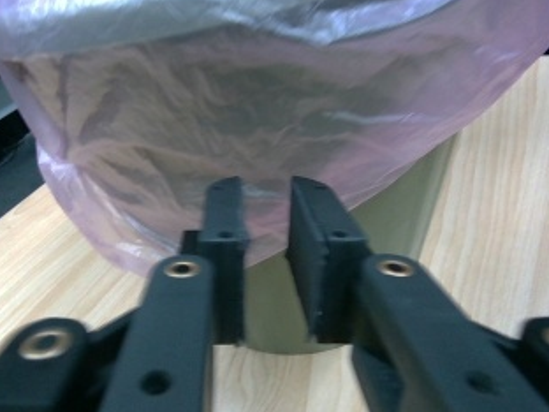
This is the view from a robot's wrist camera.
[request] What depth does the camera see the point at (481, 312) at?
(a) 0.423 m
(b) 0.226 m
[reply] b
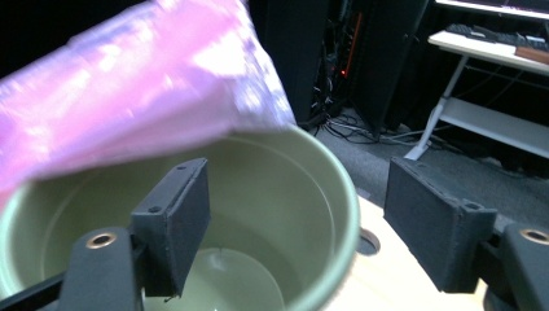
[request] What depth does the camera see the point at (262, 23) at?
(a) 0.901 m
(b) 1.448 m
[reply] b
